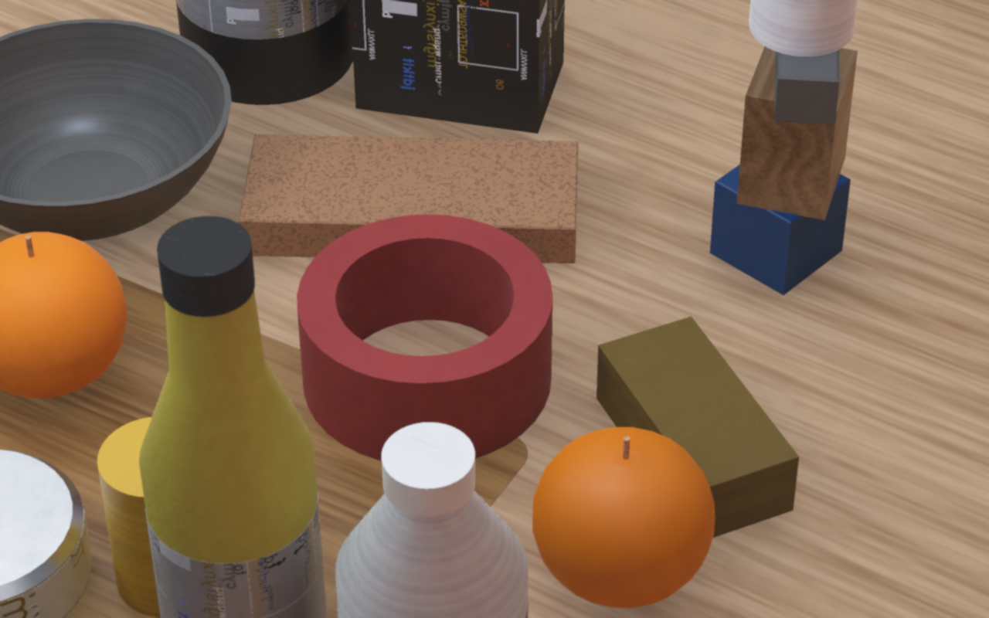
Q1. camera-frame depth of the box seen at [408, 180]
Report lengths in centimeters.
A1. 113.4 centimetres or so.

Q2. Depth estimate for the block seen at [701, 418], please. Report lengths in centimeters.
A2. About 100.0 centimetres from the camera.

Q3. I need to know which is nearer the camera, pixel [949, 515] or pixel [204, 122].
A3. Pixel [949, 515] is closer.

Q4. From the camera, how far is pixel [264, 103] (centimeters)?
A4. Roughly 121.4 centimetres.

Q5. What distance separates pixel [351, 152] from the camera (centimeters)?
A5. Estimated at 115.0 centimetres.

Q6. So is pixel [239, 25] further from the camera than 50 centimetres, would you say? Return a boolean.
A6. true

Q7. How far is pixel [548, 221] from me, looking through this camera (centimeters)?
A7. Around 111.1 centimetres.

